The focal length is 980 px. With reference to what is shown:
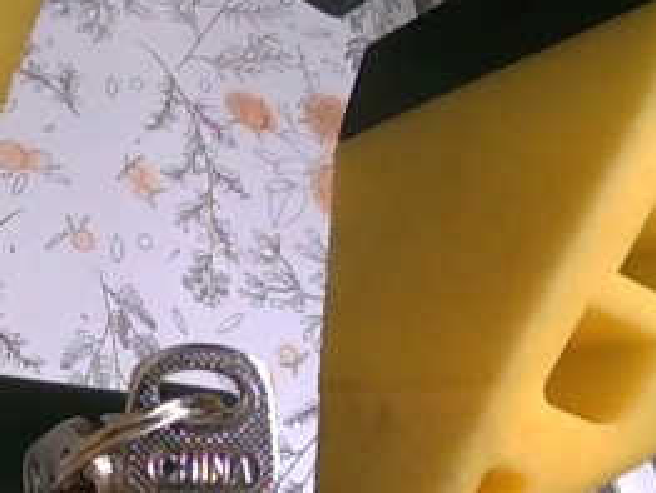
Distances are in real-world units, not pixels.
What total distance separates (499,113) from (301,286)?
257mm

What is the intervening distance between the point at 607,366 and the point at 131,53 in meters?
0.331

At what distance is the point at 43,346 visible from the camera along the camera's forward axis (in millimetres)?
299

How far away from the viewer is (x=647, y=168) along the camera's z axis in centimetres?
9.1

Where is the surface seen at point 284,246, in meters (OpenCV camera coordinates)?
(-0.017, 0.000, 0.370)

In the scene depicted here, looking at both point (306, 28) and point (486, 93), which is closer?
point (486, 93)

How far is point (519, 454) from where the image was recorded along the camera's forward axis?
91 millimetres

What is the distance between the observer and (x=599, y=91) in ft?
0.313

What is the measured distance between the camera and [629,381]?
0.316ft

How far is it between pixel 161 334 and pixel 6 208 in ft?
0.227

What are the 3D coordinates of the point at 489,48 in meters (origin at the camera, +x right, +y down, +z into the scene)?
(0.017, -0.022, 0.114)

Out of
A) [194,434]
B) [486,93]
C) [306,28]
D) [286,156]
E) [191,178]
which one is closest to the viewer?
[194,434]

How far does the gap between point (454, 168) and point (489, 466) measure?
3.4 centimetres

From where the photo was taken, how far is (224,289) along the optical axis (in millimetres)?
344

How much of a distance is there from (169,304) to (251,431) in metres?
0.247

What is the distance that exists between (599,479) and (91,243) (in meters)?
0.260

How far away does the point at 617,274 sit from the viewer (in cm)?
9.2

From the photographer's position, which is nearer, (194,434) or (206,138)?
(194,434)

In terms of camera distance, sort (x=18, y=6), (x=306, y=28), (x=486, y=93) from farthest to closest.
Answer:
(x=306, y=28), (x=486, y=93), (x=18, y=6)

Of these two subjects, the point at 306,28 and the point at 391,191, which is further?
the point at 306,28

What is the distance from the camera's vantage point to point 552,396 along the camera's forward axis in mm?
100

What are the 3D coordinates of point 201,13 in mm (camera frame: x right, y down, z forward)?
(-56, -102, 433)

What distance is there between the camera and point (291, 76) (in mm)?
432
